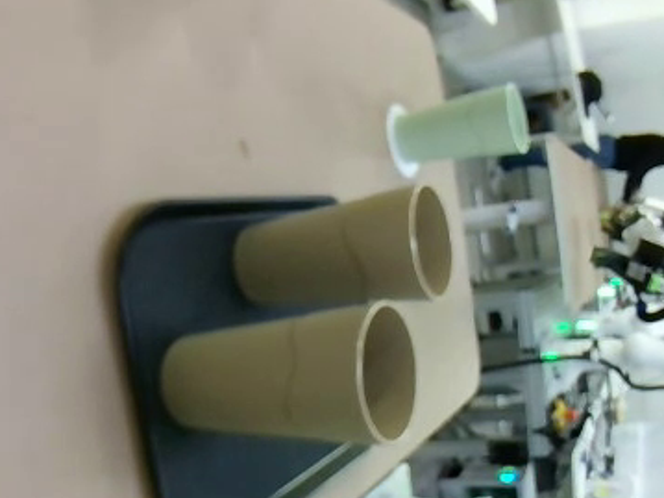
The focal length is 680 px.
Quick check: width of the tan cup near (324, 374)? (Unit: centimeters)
Something like 7.1 cm.
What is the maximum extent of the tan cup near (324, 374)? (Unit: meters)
close to 0.166 m
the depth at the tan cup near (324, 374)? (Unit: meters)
0.372 m.
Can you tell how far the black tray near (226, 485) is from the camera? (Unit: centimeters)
Approximately 50.6 cm.
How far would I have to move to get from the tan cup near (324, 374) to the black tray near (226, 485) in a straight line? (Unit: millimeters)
Around 180 mm.
